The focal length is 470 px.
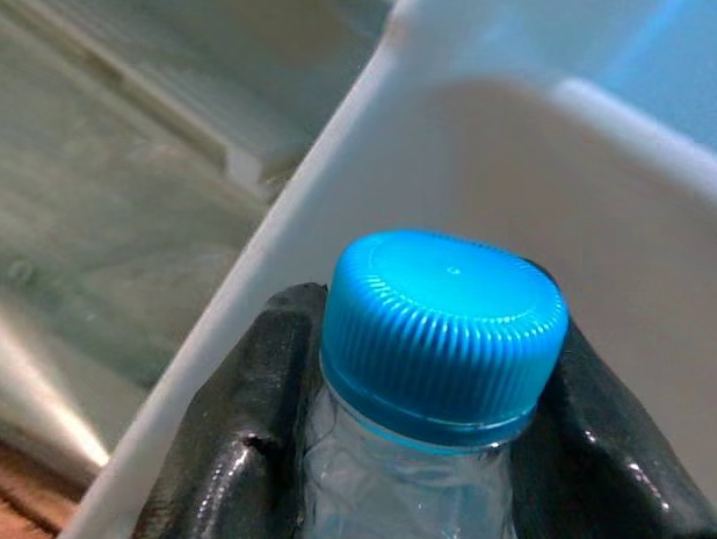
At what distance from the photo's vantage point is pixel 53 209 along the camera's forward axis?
37.8cm

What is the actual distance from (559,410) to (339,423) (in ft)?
0.097

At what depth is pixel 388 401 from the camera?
0.058 metres

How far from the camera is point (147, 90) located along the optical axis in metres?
0.337

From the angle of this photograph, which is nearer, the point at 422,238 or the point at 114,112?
the point at 422,238

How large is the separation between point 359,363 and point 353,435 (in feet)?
0.036

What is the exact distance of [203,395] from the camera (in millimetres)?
65

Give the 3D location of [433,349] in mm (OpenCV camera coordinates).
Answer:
(9, 9, 55)

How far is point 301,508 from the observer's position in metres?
0.067

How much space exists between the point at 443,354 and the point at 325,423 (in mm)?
21

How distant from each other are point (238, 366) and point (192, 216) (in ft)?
1.084

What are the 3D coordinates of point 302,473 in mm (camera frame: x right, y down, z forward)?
(-8, 29, 65)

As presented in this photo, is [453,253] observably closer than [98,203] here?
Yes

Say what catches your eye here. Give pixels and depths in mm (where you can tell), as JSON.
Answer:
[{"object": "bottle", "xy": [420, 483]}, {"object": "ridged blue cap", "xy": [447, 331], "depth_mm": 56}]

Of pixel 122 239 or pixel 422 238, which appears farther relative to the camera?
pixel 122 239

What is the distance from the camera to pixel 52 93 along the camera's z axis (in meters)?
0.343

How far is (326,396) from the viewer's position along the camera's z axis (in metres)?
0.066

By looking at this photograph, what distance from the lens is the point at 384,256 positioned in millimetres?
67
